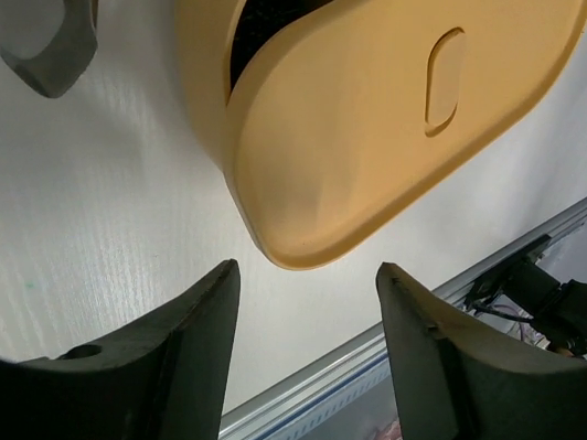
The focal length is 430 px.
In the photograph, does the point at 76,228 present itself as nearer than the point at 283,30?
No

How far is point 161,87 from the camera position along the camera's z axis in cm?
15.2

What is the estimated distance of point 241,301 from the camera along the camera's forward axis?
26.1cm

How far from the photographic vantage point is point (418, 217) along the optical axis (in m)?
0.340

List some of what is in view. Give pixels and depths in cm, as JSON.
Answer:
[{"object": "lid", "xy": [404, 100], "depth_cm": 15.4}, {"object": "tub wall", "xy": [207, 78], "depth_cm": 12.2}]

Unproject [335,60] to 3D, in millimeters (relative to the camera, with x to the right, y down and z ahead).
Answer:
(12, -46, 123)

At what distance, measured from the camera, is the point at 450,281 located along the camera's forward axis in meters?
0.498

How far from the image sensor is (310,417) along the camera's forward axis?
0.471 meters

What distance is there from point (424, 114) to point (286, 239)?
0.073m

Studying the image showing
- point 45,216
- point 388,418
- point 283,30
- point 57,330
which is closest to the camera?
point 283,30

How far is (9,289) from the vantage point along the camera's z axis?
0.166 m

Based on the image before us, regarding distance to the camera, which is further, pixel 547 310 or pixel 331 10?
pixel 547 310

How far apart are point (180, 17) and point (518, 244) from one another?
1.879 feet

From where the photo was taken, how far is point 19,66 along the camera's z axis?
11.7 centimetres

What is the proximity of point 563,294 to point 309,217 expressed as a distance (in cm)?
54.5

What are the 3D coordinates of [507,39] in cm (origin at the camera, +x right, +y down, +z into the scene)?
(8.8, -7.4, 16.9)

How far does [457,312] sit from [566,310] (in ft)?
1.798

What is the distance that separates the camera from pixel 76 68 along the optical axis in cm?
11.3
